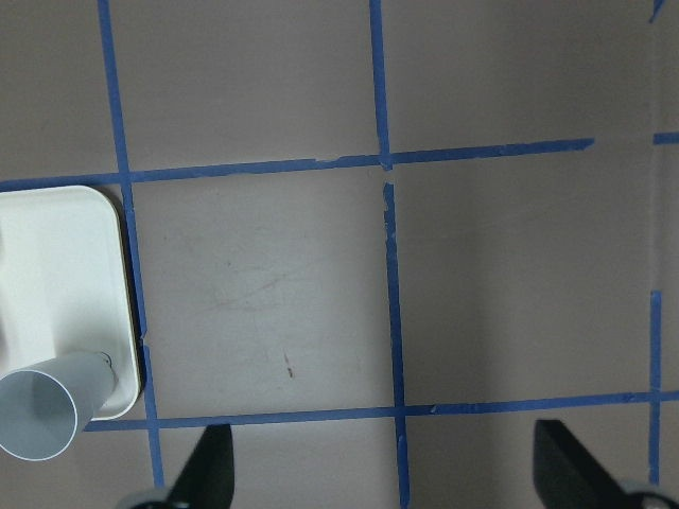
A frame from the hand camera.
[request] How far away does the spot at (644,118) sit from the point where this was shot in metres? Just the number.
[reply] 0.431
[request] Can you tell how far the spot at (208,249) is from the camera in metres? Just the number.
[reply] 0.456
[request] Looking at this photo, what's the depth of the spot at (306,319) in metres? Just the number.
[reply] 0.462
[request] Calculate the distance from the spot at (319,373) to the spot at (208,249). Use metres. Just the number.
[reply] 0.157
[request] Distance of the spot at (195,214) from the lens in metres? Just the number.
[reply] 0.452
